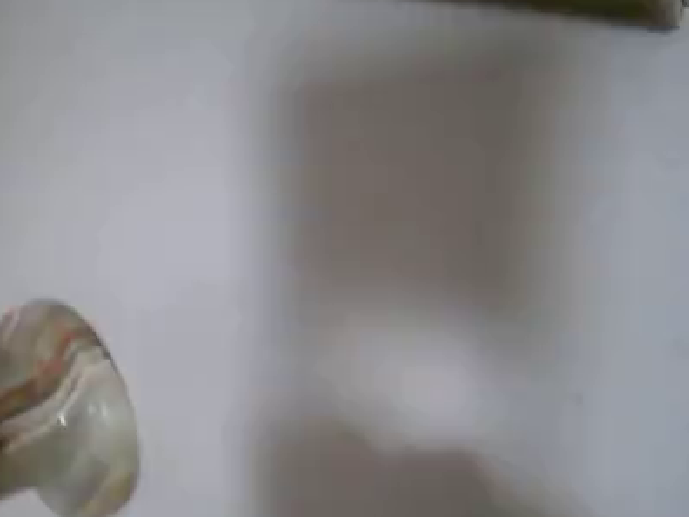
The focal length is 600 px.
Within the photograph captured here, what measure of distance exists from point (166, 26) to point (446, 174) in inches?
2.76

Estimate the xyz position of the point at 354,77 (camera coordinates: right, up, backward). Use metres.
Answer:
(0.001, 0.028, -0.102)

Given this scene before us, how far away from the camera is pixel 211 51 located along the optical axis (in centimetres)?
12.1

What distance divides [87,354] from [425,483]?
0.100 m

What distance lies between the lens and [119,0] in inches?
5.36

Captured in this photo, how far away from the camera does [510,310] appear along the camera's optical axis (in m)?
0.092

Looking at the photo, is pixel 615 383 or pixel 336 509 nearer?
pixel 615 383

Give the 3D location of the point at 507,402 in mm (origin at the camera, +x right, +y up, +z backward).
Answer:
(25, -22, -94)

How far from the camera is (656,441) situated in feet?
0.273

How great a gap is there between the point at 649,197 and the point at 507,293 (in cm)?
2.1

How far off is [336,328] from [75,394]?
8.6cm

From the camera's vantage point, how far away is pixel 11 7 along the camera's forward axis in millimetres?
165

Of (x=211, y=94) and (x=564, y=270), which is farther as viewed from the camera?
(x=211, y=94)

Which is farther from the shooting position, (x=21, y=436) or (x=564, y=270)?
(x=21, y=436)

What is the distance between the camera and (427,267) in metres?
0.099

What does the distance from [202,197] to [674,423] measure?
91 mm

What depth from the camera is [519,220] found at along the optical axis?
9.0 cm

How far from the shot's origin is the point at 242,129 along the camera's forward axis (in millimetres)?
118

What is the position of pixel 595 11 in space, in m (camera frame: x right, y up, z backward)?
(0.029, 0.029, -0.082)

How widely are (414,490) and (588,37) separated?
0.073 metres

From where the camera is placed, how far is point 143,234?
0.141m
